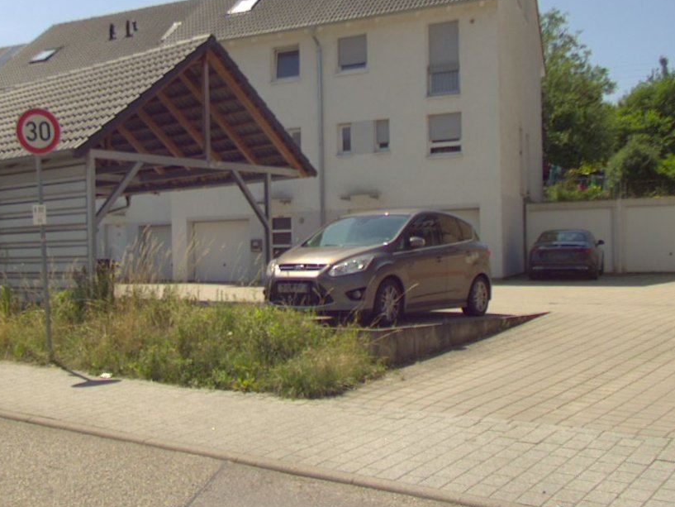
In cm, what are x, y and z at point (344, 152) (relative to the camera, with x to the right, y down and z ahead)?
(16, -321, 2732)

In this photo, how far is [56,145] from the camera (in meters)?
10.3

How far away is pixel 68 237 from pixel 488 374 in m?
6.95

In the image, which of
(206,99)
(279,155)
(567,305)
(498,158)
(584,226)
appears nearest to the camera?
(206,99)

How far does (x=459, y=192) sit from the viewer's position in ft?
85.1

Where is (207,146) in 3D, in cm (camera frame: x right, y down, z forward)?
(-276, -219, 1726)

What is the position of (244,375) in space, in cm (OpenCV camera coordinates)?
(-101, 126, 871)

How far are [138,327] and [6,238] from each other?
16.0ft

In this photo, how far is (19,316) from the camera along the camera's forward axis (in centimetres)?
1149

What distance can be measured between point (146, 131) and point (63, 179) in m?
5.15

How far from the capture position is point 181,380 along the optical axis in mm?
8952

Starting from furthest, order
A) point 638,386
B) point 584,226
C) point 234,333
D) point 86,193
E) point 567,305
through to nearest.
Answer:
point 584,226, point 567,305, point 86,193, point 234,333, point 638,386

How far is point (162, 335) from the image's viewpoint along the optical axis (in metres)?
9.70

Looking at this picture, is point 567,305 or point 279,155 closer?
point 567,305

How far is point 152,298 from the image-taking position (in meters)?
11.7

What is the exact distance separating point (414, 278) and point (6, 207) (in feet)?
23.2

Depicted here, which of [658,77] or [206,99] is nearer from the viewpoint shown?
[206,99]

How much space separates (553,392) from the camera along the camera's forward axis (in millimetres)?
8112

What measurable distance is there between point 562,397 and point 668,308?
8.08 meters

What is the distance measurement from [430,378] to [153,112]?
10.1 m

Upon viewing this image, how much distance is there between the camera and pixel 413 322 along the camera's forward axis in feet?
35.3

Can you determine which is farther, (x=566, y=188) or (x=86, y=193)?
(x=566, y=188)

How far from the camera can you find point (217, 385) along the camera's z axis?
29.0 feet
